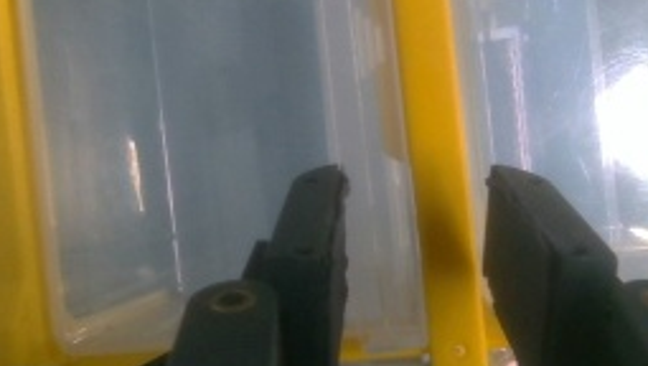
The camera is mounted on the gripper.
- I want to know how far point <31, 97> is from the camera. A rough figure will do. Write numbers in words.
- thirteen centimetres
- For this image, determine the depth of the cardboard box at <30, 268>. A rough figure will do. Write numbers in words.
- not in this picture
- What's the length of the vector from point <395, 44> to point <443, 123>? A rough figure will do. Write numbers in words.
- two centimetres
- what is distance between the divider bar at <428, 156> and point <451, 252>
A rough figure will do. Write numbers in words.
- two centimetres
